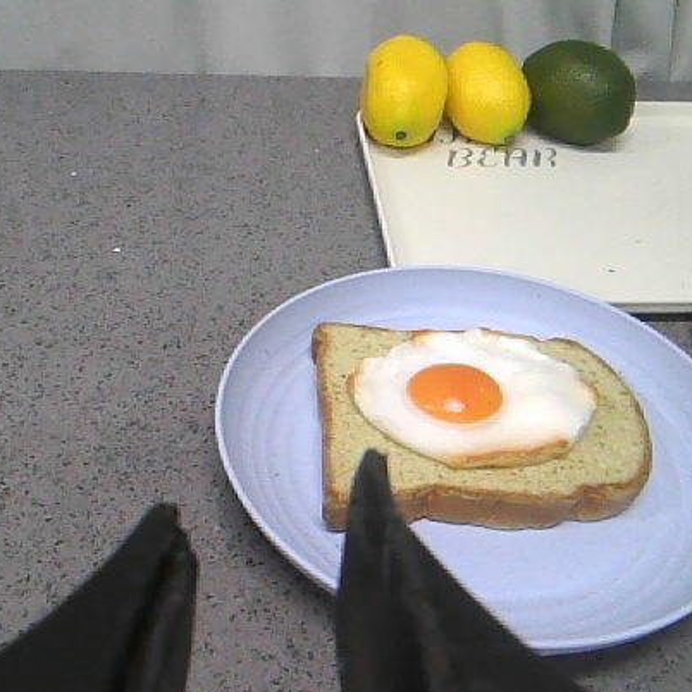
Query: Would a gripper entering from the left border of the photo reach the fried egg at column 470, row 396 sooner than one entering from the right border?
[1] yes
[2] no
Result: 2
Query: Which side should I shove the plate at column 577, row 586 from, right or left, so it slides out of the frame across the more distant side edge?
[1] left
[2] right
Result: 2
